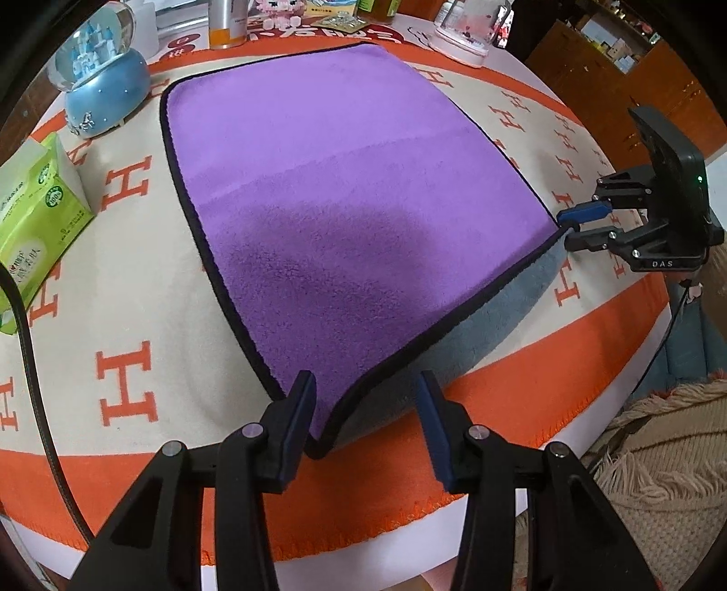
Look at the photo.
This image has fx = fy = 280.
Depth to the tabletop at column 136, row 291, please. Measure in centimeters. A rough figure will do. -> 13
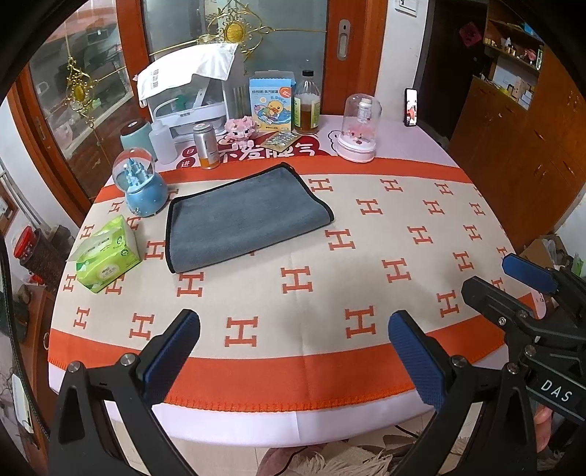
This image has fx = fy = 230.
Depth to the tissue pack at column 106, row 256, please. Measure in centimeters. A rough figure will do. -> 29
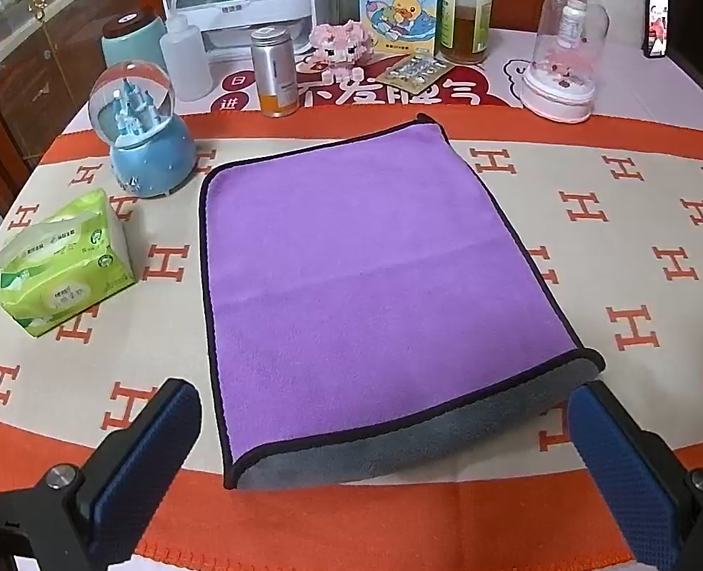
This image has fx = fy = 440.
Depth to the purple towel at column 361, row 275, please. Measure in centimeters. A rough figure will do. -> 38
